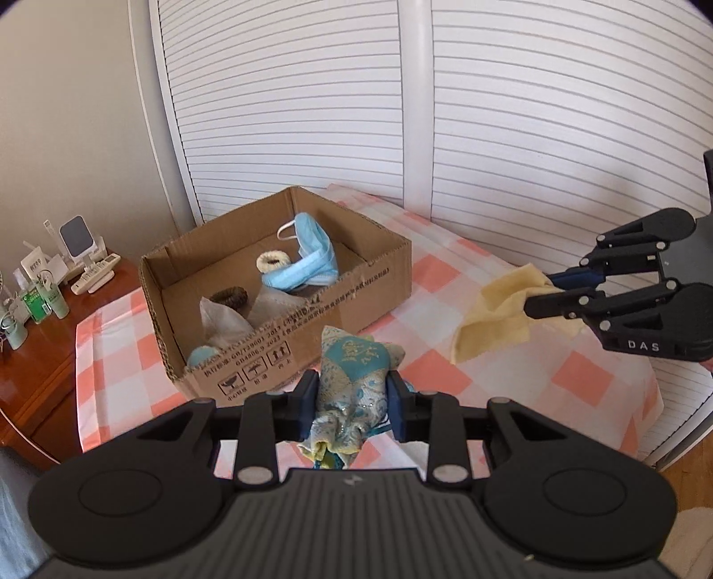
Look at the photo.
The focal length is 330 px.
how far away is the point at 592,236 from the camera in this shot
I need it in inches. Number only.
15.8

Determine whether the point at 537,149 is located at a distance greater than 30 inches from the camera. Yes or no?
No

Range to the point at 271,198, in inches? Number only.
18.1

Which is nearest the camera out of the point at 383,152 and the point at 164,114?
point at 383,152

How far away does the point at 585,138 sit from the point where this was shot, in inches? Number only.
12.8

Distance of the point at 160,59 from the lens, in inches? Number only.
24.8

